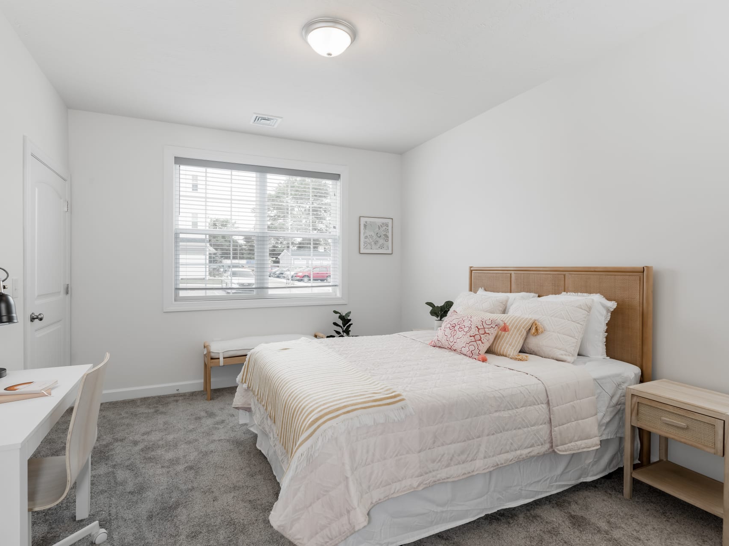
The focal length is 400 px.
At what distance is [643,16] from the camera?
2300 mm

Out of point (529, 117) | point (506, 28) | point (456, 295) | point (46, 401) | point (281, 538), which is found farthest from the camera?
point (456, 295)

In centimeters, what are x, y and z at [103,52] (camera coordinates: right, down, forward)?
(-172, -145, 263)

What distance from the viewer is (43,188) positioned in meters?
2.92

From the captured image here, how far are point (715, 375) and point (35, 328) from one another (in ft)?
14.0

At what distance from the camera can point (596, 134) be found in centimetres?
276

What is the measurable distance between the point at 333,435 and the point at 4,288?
1.71 meters

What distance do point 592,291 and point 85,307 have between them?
4176mm

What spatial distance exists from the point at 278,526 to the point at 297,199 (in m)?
3.54

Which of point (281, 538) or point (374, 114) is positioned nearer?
point (281, 538)

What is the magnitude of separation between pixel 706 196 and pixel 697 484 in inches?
59.3

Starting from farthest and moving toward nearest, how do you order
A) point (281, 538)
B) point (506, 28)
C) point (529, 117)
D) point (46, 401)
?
point (529, 117) > point (506, 28) > point (281, 538) > point (46, 401)

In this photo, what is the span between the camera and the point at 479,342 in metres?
2.60

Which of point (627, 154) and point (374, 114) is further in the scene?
point (374, 114)

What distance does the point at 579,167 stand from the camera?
2.88 meters

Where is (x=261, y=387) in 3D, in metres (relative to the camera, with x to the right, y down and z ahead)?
(-0.63, 0.69, 2.44)

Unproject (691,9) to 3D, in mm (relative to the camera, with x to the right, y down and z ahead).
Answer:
(1781, -1441, 2229)

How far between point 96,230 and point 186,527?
2879mm

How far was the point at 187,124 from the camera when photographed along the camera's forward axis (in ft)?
13.0

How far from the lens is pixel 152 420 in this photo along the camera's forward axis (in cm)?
325

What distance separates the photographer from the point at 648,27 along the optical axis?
2409 millimetres

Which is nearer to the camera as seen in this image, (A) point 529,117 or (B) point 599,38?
(B) point 599,38

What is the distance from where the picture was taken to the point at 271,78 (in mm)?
2995
